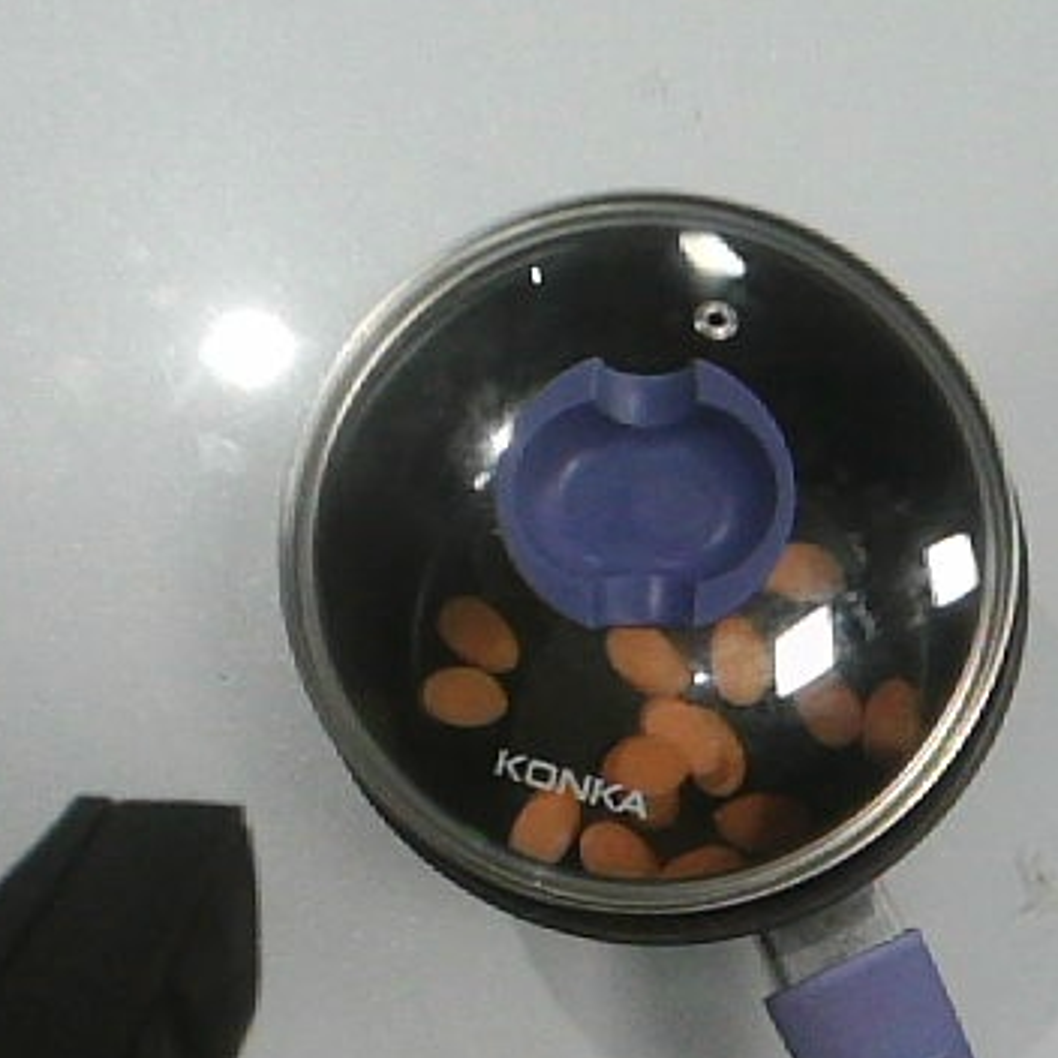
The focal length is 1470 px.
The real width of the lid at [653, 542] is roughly 17 cm.
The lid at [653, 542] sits 30 cm from the camera.
